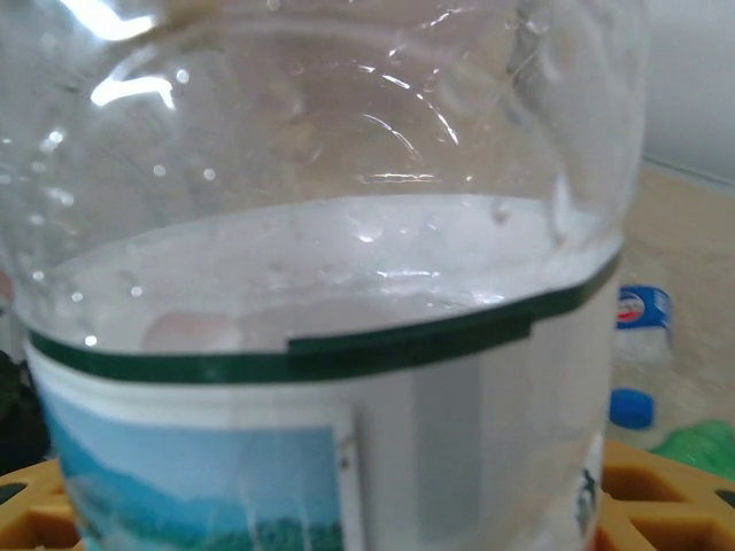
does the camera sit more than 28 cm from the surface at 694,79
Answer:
yes
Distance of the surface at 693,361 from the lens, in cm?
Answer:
38.2 cm
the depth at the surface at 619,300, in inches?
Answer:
15.0 in
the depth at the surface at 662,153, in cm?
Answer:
64.3 cm
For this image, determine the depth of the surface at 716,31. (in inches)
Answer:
20.4 in
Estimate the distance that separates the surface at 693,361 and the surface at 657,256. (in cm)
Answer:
12.8 cm
